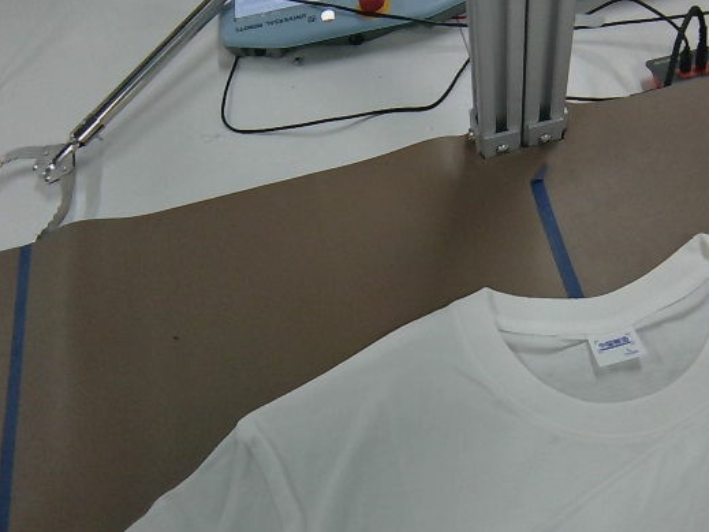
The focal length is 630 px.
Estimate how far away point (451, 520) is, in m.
0.368
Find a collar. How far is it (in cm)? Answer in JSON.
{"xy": [612, 353], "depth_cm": 40.0}
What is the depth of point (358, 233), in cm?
46.7
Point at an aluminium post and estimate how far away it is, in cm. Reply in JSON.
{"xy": [521, 71], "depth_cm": 41.0}
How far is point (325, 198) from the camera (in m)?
0.484
